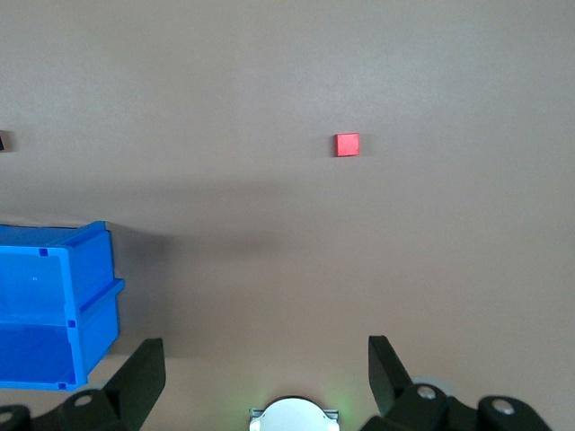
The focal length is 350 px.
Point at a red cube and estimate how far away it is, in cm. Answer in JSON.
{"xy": [346, 141], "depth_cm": 56.4}
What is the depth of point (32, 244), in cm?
51.9
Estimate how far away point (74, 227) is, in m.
0.656
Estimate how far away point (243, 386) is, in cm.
72.5
